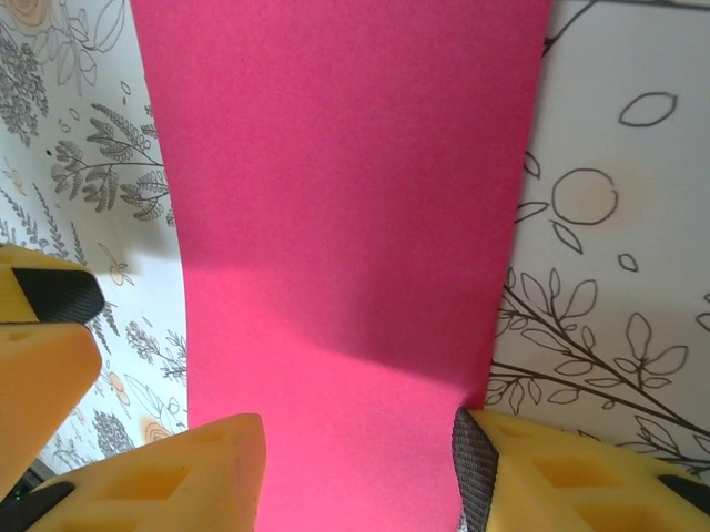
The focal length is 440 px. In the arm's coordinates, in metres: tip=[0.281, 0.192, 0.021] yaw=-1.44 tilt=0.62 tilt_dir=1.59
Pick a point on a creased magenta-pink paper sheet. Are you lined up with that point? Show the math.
Creased magenta-pink paper sheet: at (344, 139)
Where the gripper would land if lowered vertically: (389, 403)
Offset right in the image ≈ -0.010 m
Offset up in the image ≈ 0.059 m
Image right, in the arm's axes = (cos(yaw), sin(yaw)) = (cos(-1.44), sin(-1.44)) = (0.130, -0.991)
Image up, in the arm's axes = (-sin(yaw), cos(yaw)) = (0.991, 0.130)
Move = offset right × image right + offset up × image up = -0.010 × (0.130, -0.991) + 0.059 × (0.991, 0.130) = (0.057, 0.018) m
New position = tip + move = (0.281, 0.192) + (0.057, 0.018) = (0.338, 0.210) m
Distance to move = √(0.057² + 0.018²) = 0.060 m
Lined up (within 0.02 m)? 0.060 ≥ 0.02, so no
